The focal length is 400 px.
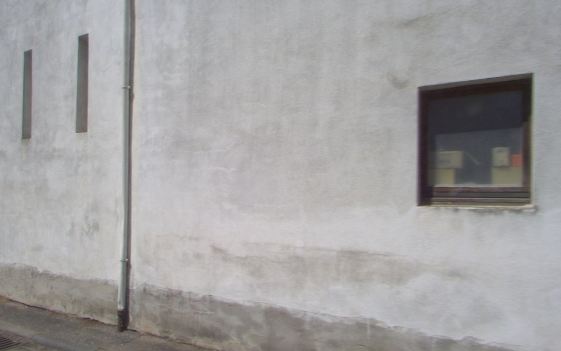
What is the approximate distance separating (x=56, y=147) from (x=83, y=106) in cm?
69

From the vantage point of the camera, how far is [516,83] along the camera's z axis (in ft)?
10.2

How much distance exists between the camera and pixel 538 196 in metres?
2.98

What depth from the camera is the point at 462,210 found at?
3097 mm

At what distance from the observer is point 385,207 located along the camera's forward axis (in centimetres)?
332

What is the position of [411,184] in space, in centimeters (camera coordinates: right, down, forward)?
(101, 7, 324)

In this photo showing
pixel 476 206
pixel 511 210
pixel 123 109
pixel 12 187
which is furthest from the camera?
pixel 12 187

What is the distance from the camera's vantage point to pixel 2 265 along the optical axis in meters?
5.60

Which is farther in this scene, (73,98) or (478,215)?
(73,98)

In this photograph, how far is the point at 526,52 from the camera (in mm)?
2993

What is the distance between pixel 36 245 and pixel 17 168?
3.84 ft

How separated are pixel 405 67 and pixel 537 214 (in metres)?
1.38

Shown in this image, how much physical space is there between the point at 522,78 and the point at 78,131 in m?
4.77

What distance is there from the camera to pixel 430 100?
3.39m

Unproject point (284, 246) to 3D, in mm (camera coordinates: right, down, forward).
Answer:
(24, 625, 3680)

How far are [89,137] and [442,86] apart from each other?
404 centimetres

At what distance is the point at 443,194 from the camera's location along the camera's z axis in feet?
10.8

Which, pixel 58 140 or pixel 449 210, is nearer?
pixel 449 210

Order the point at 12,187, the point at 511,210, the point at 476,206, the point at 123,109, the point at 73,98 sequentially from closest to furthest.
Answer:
the point at 511,210, the point at 476,206, the point at 123,109, the point at 73,98, the point at 12,187

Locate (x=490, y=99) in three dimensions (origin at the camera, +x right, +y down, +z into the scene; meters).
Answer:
(1.57, -0.55, 3.25)

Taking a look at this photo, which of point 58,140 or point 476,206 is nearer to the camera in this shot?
point 476,206

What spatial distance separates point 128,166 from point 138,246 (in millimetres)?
897

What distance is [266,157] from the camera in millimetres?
3800
